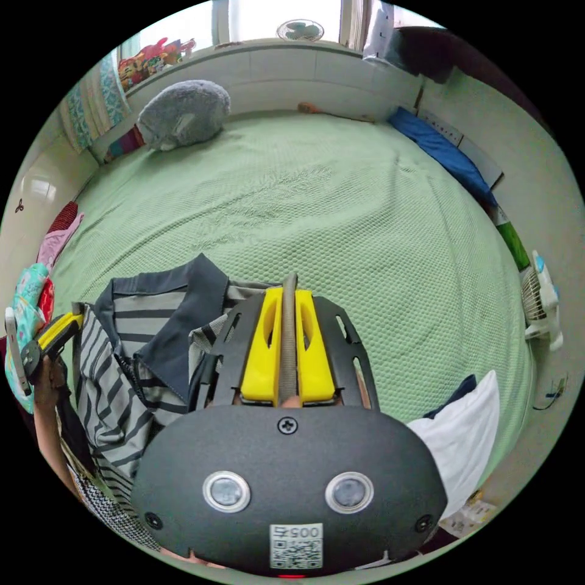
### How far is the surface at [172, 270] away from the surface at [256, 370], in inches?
8.7 in.

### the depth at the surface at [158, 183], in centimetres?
32.0 cm.

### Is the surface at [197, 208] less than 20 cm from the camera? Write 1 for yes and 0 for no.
0

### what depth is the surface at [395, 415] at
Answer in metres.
0.142 m.

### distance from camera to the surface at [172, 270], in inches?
8.0 in.

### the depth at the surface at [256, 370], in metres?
0.066 m.

